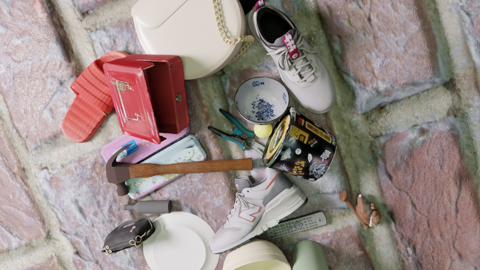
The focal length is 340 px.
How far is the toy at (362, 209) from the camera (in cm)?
74.4
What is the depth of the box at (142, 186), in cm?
78.7
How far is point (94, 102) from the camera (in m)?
0.738
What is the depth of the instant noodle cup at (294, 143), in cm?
70.0
